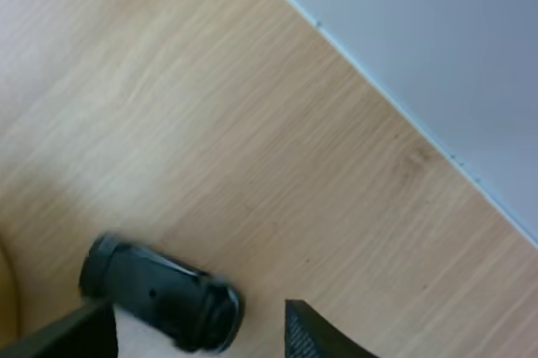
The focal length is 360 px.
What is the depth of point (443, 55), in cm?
15.5
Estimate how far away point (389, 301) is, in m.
0.152
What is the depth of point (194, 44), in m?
0.164
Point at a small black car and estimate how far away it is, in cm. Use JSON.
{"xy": [162, 293], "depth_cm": 14.9}
